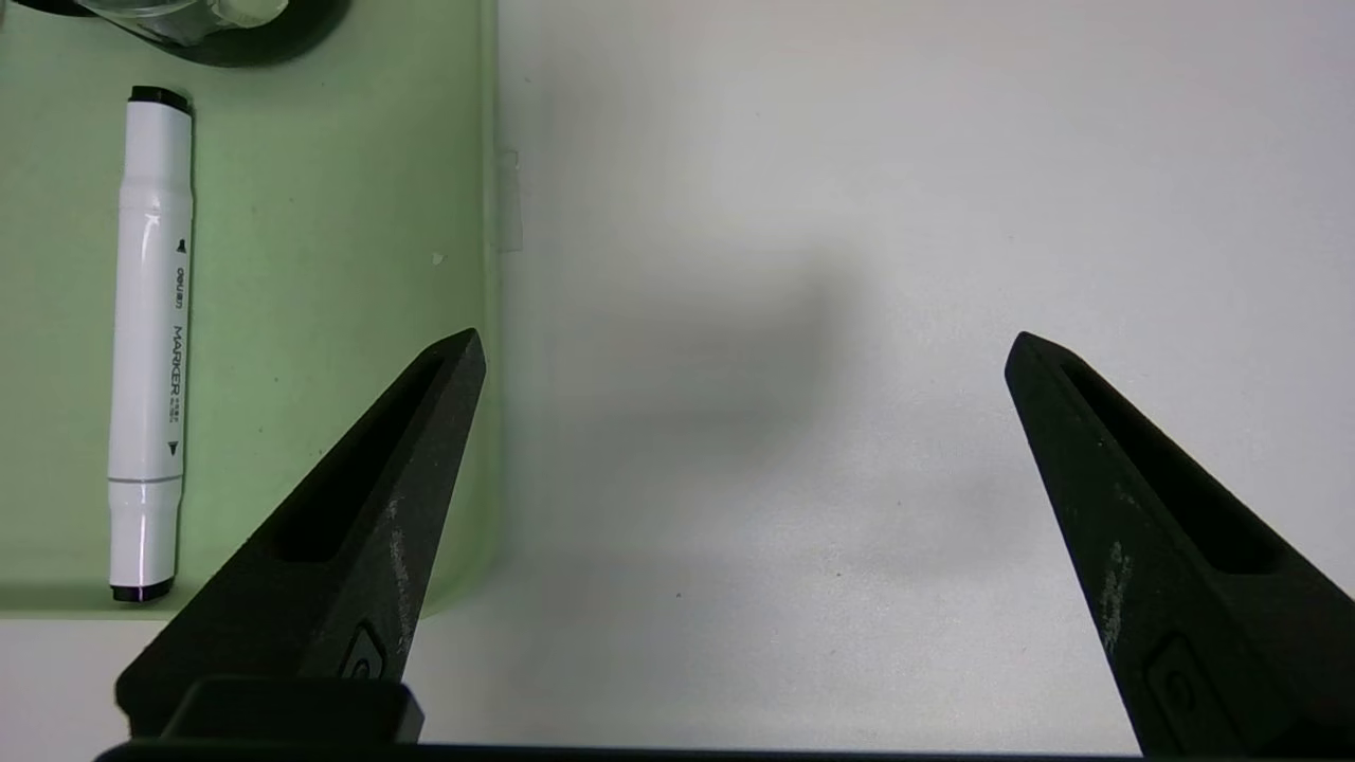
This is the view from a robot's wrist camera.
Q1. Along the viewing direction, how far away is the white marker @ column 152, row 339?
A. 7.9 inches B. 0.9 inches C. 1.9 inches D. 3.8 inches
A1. A. 7.9 inches

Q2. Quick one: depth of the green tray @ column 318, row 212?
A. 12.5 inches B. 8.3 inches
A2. B. 8.3 inches

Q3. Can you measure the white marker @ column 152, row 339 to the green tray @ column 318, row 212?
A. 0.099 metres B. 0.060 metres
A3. B. 0.060 metres

